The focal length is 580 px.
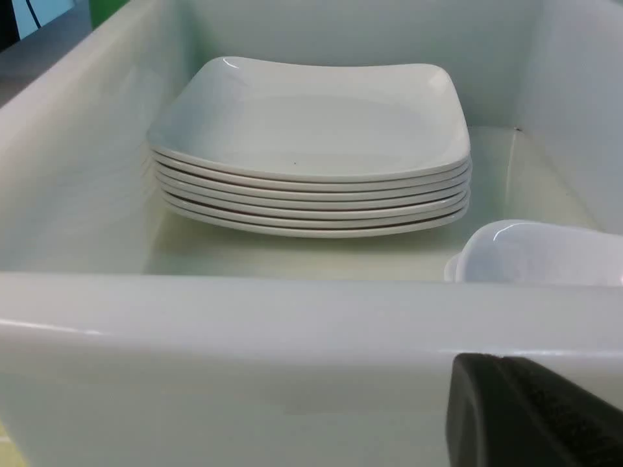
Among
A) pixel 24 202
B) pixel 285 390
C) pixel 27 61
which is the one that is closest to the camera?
pixel 285 390

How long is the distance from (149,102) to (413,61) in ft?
0.953

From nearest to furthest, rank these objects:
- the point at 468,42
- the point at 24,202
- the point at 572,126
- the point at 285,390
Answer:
the point at 285,390 → the point at 24,202 → the point at 572,126 → the point at 468,42

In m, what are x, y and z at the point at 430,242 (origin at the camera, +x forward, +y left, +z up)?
(0.440, -0.088, -0.007)

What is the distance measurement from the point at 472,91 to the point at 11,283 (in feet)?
1.785

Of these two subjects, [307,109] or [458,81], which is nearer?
[307,109]

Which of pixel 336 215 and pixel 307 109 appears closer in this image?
pixel 336 215

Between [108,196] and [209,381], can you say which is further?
[108,196]

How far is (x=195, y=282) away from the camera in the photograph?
0.515 feet

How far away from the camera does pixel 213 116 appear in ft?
1.613

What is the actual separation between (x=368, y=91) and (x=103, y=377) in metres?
0.455

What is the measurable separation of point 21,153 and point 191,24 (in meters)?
0.363

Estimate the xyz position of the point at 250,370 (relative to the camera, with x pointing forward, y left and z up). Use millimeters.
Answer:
(138, 14, -33)

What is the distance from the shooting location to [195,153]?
0.425 metres

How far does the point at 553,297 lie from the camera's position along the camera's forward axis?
0.153 metres

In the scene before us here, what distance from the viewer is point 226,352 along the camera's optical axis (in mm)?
138

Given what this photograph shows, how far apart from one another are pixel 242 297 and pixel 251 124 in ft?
1.183

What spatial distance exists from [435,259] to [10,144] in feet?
0.934

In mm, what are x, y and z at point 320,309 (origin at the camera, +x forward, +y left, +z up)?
(148, -2, -19)

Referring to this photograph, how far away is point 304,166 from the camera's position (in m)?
0.430

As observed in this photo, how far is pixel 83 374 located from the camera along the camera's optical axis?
0.473 feet

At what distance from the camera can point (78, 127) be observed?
307 mm

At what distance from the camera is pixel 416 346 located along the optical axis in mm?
137
